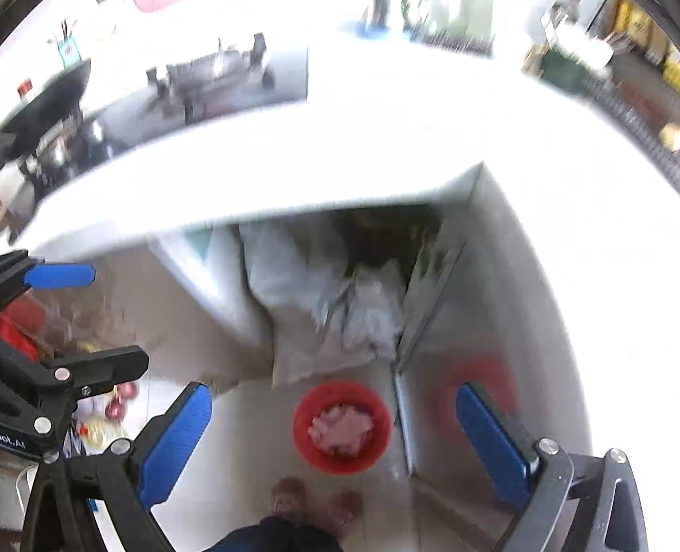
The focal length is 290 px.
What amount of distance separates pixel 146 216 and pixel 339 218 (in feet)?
1.344

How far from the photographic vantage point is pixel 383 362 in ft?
2.670

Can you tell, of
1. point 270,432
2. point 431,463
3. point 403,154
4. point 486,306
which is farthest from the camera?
point 270,432

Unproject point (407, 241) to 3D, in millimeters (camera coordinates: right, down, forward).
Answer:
(131, -68, 548)

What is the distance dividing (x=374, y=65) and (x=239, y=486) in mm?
1044

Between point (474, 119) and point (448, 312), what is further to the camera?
point (448, 312)

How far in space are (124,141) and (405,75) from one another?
1.088ft

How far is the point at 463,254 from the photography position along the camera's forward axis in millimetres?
272

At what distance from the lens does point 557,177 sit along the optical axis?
0.172 meters

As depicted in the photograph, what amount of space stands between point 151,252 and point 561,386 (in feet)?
1.208

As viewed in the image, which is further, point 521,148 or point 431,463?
point 431,463

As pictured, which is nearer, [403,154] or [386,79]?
[403,154]

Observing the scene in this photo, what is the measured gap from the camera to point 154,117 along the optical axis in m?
0.258

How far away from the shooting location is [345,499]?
621mm

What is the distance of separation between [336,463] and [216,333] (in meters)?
0.618

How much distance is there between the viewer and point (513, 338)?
18.2 centimetres

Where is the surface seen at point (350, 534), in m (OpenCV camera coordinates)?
(0.032, 0.696, 0.556)

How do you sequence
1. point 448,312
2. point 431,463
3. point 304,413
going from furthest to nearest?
point 304,413 → point 431,463 → point 448,312

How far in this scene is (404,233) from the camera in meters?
0.538

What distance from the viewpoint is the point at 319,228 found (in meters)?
0.523

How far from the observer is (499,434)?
0.070 metres

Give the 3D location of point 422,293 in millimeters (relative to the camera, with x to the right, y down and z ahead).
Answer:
(134, 28, 459)

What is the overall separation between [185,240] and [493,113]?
1.247ft
